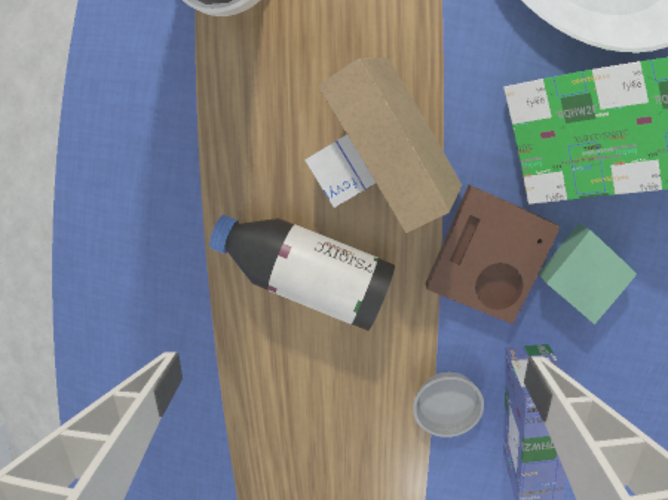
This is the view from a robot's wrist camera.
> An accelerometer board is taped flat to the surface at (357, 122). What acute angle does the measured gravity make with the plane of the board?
75°
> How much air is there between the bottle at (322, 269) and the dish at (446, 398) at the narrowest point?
3 inches
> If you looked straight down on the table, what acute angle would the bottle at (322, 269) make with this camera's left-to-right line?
21°
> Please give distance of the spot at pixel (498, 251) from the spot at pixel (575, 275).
3 inches
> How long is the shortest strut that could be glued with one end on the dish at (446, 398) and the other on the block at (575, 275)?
4 inches
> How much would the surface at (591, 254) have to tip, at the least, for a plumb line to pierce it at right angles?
0°
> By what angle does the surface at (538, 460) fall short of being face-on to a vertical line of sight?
0°
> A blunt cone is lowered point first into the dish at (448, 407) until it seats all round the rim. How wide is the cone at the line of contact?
2 inches
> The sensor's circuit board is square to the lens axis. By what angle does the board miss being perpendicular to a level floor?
74°
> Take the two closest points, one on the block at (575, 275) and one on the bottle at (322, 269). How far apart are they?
5 inches
